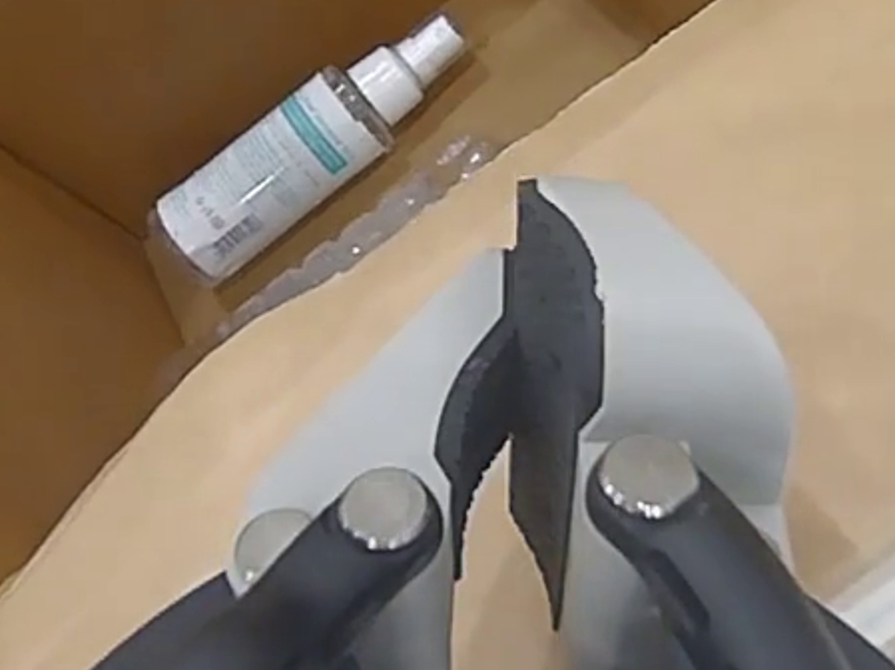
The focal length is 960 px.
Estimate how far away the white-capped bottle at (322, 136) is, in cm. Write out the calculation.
Actual span ≈ 13.3 cm
Opposite edges: (176, 252), (455, 31)
Apparent span = √((455 − 176)² + (252 − 31)²) = 356 px
Depth = focal length × actual span ÷ apparent span = 960 × 13.3 ÷ 356 = 35.9 cm
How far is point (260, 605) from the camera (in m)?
0.076
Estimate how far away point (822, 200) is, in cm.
15.2
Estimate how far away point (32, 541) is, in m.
0.228
